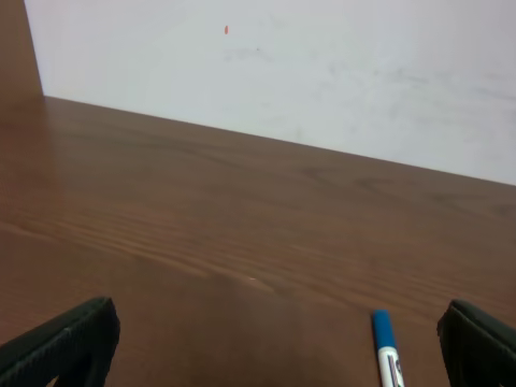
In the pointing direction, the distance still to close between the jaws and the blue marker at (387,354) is 0.113 m.
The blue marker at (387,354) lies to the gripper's right.
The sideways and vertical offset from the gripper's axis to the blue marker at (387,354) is 0.085 m right and 0.154 m down.
